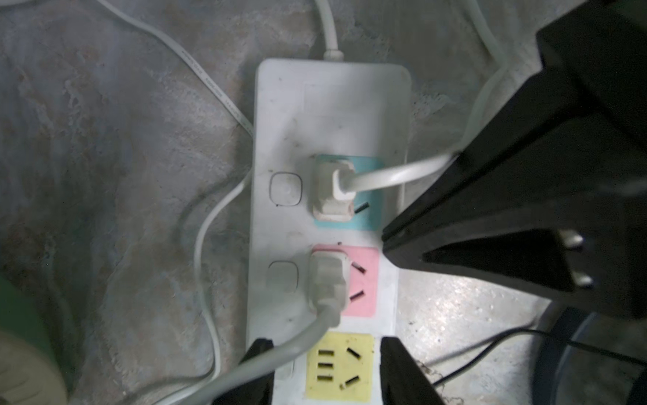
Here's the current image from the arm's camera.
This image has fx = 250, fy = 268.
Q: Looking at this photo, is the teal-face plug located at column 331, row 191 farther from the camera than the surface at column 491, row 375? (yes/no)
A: no
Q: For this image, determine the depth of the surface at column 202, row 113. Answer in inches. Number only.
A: 5.9
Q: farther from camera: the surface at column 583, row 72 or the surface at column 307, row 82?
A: surface at column 307, row 82
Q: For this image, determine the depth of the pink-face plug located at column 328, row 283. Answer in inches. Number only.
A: 4.2
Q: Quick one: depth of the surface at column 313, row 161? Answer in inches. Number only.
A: 4.8
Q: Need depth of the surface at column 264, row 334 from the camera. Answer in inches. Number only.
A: 4.9
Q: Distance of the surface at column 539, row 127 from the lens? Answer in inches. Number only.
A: 2.6
